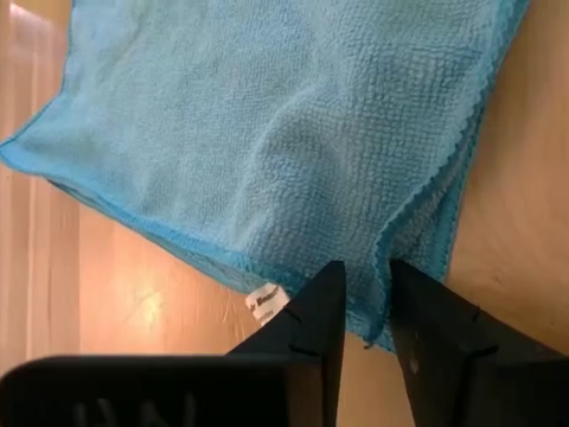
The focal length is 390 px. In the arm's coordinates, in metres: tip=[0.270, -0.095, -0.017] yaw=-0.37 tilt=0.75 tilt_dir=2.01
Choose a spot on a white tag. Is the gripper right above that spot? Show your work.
White tag: pixel (267, 300)
Where the gripper would land: (368, 283)
Gap right in the image ~ -0.036 m
Gap up in the image ~ -0.006 m
Image right, in the arm's axes = (cos(yaw), sin(yaw)) = (cos(-0.37), sin(-0.37)) = (0.932, -0.362)
Image up, in the arm's axes = (-sin(yaw), cos(yaw)) = (0.362, 0.932)
Move = gap right * image right + gap up * image up = -0.036 * (0.932, -0.362) + (-0.006) * (0.362, 0.932) = (-0.036, 0.007) m
Goal = tip + move = (0.270, -0.095) + (-0.036, 0.007) = (0.234, -0.088) m
Length of the move = sqrt((-0.036)**2 + 0.007**2) = 0.037 m
Lined up (within 0.02 m)? 0.037 >= 0.02, so no
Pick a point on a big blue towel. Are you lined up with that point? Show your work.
Big blue towel: pixel (256, 125)
Where the gripper would land: (368, 283)
Gap right in the image ~ -0.047 m
Gap up in the image ~ 0.059 m
Image right, in the arm's axes = (cos(yaw), sin(yaw)) = (cos(-0.37), sin(-0.37)) = (0.932, -0.362)
Image up, in the arm's axes = (-sin(yaw), cos(yaw)) = (0.362, 0.932)
Move = gap right * image right + gap up * image up = -0.047 * (0.932, -0.362) + 0.059 * (0.362, 0.932) = (-0.022, 0.072) m
Goal = tip + move = (0.270, -0.095) + (-0.022, 0.072) = (0.248, -0.023) m
Length of the move = sqrt((-0.022)**2 + 0.072**2) = 0.075 m
Lined up (within 0.02 m)? 0.075 >= 0.02, so no
